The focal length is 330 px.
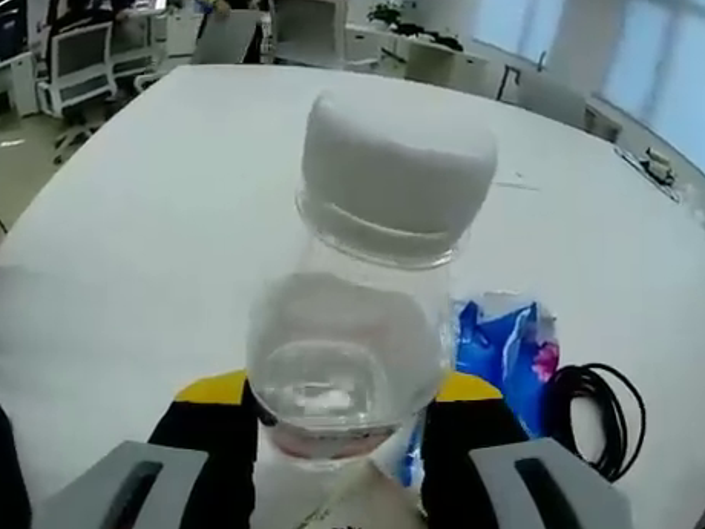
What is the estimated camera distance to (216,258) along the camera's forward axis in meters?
0.245

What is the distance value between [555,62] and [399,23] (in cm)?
166.6

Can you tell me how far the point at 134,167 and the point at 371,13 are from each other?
349.4 cm

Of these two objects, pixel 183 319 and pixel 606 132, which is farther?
pixel 606 132

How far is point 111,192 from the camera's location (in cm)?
27.4

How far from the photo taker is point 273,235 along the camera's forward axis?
0.276 metres

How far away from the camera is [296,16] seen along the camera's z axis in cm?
124.1

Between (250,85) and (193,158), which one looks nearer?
(193,158)

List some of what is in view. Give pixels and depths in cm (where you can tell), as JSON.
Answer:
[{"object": "coiled black cable", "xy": [598, 411]}, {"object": "clear plastic bottle", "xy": [368, 312]}, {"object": "round white table", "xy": [177, 174], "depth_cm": 31.7}, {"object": "blue packet", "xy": [506, 350], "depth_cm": 17.9}]

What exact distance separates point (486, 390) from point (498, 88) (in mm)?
3594

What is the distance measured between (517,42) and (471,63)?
29.71 inches

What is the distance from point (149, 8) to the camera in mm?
1906

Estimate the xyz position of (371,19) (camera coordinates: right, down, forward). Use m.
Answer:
(0.232, -2.564, 2.701)

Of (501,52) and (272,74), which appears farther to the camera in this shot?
(501,52)

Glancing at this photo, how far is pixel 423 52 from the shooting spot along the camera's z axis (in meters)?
2.841

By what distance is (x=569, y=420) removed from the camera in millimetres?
164

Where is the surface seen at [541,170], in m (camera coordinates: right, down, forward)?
(0.368, -0.170, 0.530)

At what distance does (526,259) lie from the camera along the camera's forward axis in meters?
0.318
